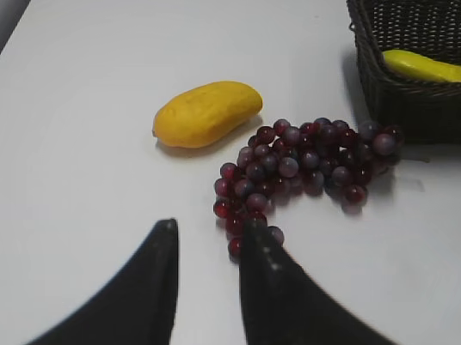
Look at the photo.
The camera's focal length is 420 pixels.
Report the point-to-point distance between the pale-yellow oblong fruit at (x=208, y=113) and the banana at (x=427, y=68). (in centimeters) Just the number.
24.9
Tell me the actual length of the pale-yellow oblong fruit. (in centimeters) Just the number.
11.3
For the pale-yellow oblong fruit, is its width over 3 cm? Answer yes or no.
yes
